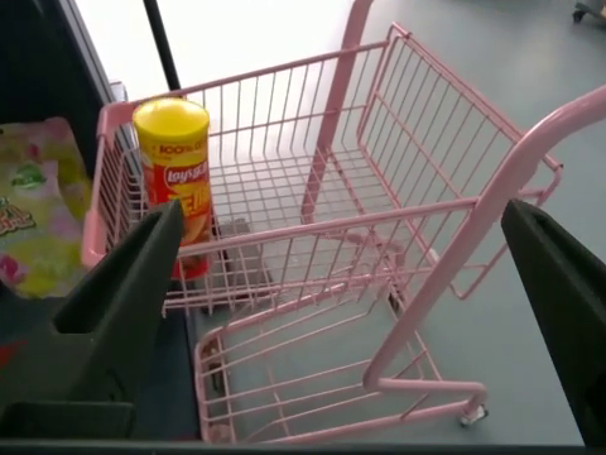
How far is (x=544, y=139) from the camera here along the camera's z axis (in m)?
0.34

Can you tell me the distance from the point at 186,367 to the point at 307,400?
29.2 cm

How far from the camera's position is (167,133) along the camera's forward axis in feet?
1.23

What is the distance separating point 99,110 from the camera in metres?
0.62

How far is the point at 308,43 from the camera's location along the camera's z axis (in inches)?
97.28

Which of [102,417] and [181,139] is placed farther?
[181,139]

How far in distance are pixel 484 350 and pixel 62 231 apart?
1036 millimetres

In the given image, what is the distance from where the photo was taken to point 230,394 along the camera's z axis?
97.3cm

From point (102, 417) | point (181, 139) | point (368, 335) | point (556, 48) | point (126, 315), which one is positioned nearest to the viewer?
point (102, 417)

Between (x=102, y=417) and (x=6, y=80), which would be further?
(x=6, y=80)

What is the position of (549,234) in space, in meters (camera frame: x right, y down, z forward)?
(0.063, 0.002, 0.105)

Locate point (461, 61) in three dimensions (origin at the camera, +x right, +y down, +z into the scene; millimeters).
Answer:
(885, -927, 2315)

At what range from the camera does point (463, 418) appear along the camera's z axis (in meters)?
0.98

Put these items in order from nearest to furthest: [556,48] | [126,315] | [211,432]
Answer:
[126,315]
[211,432]
[556,48]

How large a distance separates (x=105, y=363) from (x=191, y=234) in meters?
0.40

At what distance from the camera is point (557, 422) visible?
3.255 ft

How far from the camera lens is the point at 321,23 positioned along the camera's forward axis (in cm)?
264.6

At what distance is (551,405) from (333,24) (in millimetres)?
2398

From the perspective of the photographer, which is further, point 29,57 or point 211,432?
point 211,432

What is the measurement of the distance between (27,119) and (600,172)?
6.263 feet

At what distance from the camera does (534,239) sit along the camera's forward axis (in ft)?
0.34

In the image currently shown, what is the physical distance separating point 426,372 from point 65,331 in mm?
1084

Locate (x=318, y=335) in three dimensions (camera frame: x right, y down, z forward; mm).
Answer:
(42, 287, 1105)
